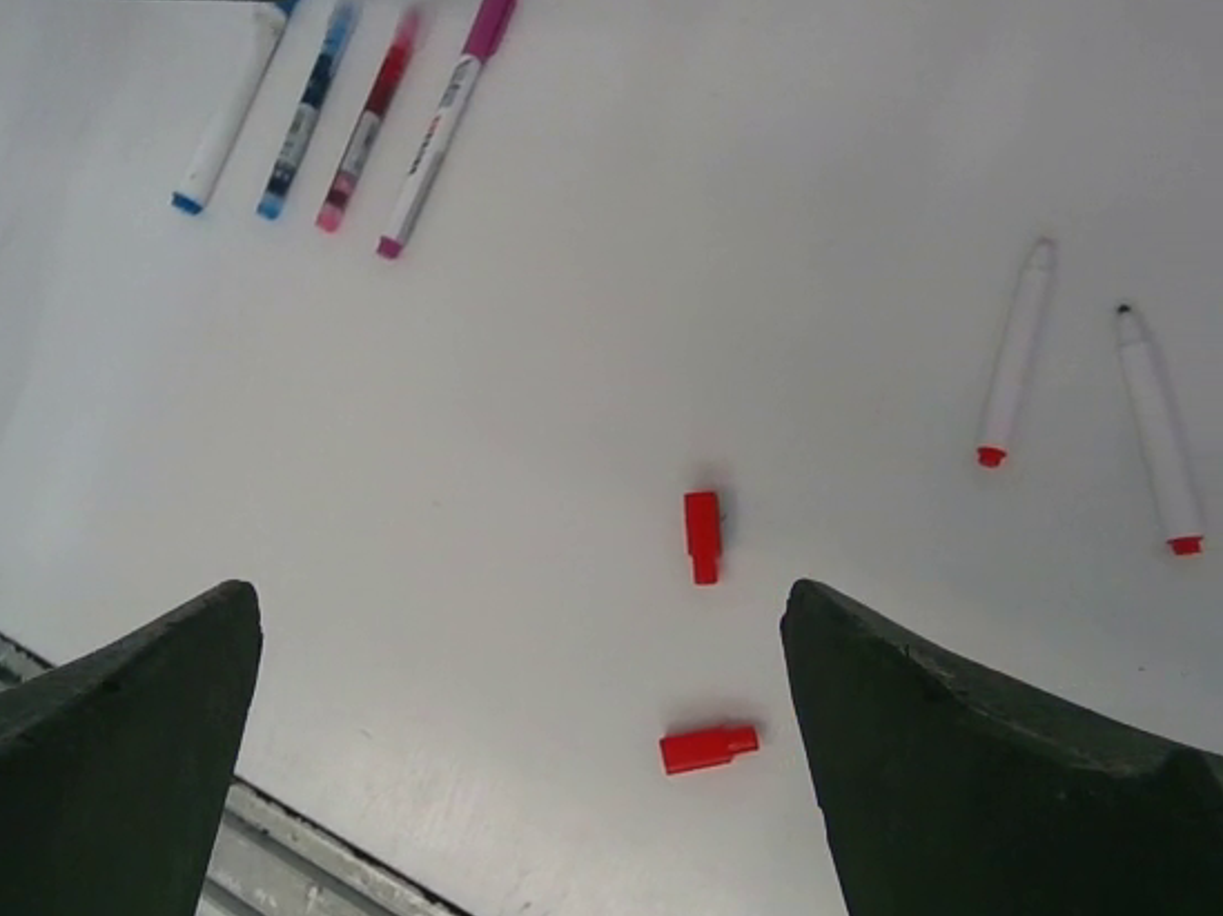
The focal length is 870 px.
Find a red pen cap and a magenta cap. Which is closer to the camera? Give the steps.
Red pen cap: at (698, 749), depth ≈ 30.7 cm
Magenta cap: at (495, 7), depth ≈ 39.6 cm
Comparison: 30.7 < 39.6
Closer to the camera: red pen cap
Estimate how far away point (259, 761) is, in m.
0.37
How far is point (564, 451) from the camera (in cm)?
35.4
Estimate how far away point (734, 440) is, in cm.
33.2
